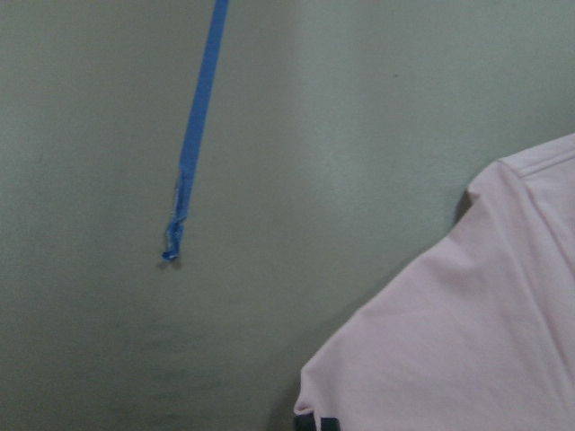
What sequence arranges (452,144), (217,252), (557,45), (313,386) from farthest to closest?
(557,45) > (452,144) > (217,252) > (313,386)

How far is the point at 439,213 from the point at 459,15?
174 mm

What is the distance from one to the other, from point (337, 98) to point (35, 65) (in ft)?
0.636

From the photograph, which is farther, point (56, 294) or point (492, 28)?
point (492, 28)

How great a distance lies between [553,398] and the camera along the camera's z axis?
0.186 m

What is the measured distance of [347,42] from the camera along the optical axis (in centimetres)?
28.9

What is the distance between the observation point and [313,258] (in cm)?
21.2

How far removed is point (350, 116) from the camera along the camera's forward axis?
0.258 meters

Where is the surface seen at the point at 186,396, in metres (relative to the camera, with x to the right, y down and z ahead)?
(-0.044, 0.077, 0.180)

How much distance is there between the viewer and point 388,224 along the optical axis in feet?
0.734

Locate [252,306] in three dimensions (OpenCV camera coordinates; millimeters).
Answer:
(-17, 42, 199)

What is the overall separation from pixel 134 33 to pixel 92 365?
21.5cm

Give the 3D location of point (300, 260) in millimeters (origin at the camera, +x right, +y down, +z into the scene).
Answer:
(6, 22, 211)

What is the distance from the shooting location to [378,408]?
18.0cm

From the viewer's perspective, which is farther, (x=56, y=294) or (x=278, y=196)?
(x=278, y=196)

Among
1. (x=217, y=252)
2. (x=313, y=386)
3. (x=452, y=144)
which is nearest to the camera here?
(x=313, y=386)

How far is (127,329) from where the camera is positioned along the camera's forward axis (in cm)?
19.1

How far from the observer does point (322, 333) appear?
19.5 cm

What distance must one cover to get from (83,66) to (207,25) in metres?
0.087

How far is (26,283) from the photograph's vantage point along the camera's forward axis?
19.9 cm

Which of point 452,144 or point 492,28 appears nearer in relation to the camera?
point 452,144

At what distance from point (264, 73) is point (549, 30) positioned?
21.6 cm

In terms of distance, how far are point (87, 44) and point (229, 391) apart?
23.8cm
